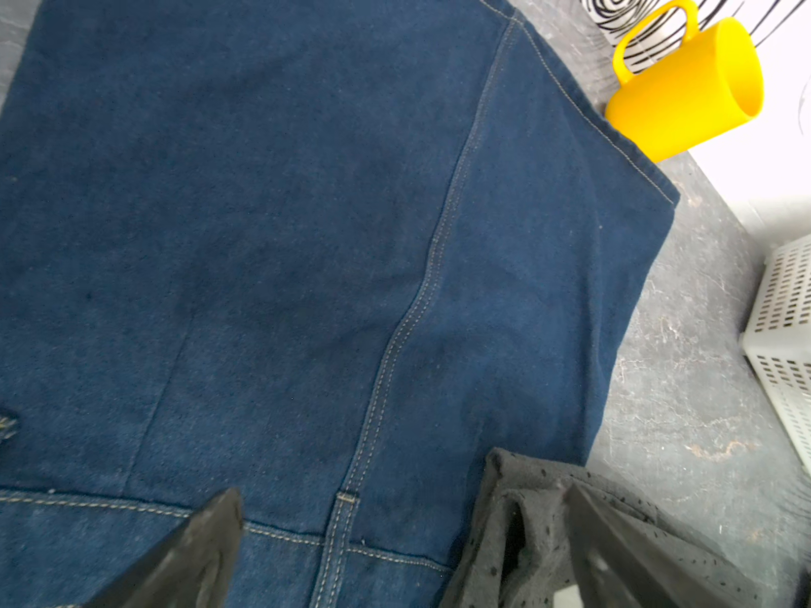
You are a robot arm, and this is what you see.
[request] If columns are counted from the image's right edge, is the yellow cup seen at column 699, row 93's column number minus the denim seen at column 314, row 231's negative or positive?
[reply] Negative.
[request] Told to pick the object farther left in the photo, which should the robot choose: the yellow cup seen at column 699, row 93 or the denim seen at column 314, row 231?
[reply] The denim.
